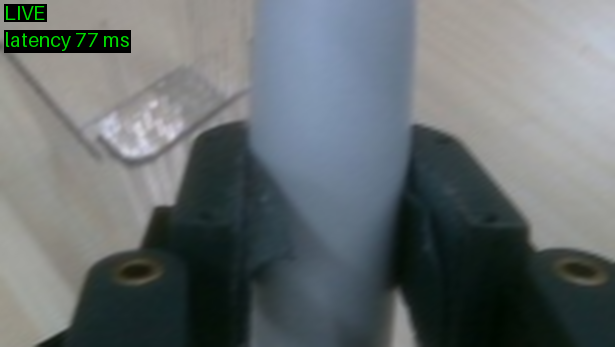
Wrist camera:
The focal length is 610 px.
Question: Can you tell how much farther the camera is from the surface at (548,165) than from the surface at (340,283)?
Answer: 194mm

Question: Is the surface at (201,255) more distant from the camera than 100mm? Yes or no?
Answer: no

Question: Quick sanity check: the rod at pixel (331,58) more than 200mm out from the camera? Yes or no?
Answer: no

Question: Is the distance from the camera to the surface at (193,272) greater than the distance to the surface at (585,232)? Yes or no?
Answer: no

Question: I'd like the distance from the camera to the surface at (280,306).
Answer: 95mm

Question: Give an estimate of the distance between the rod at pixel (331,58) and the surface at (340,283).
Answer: 34mm

